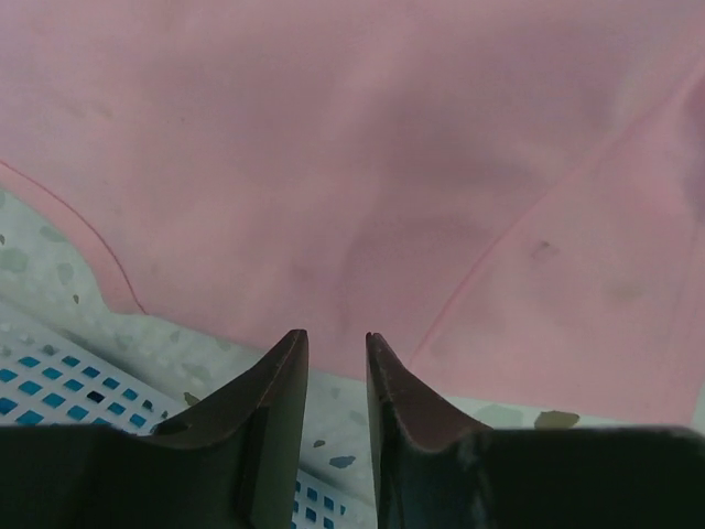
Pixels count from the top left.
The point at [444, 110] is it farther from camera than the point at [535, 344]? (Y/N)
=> N
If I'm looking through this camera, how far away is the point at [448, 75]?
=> 15.0 cm
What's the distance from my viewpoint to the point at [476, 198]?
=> 16.8 cm
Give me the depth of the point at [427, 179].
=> 16.7 cm
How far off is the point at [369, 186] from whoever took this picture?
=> 17.1 cm
